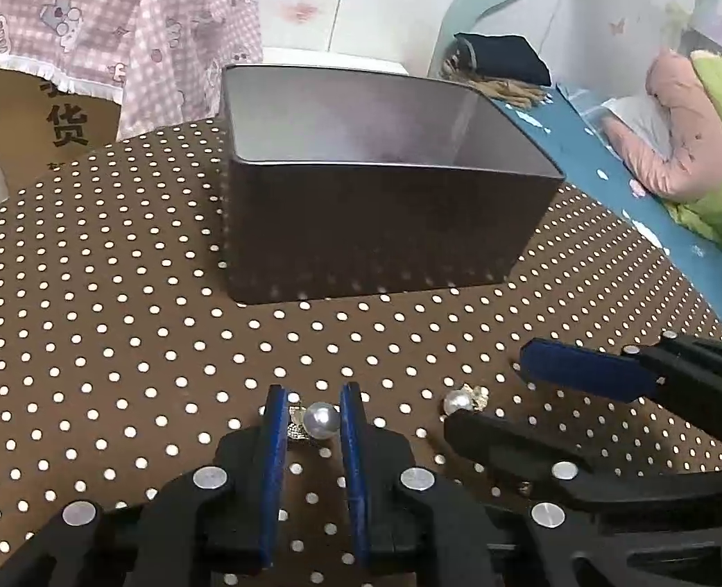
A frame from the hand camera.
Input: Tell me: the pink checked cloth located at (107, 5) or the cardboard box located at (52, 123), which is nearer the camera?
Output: the pink checked cloth
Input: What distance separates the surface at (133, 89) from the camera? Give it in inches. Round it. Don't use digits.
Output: twenty-three inches
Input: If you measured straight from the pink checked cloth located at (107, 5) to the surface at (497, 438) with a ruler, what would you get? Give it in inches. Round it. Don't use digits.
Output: thirty-one inches
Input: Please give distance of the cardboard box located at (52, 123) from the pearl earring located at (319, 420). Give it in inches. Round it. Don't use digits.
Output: thirty-seven inches
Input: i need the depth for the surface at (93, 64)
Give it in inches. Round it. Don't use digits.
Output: twenty-two inches
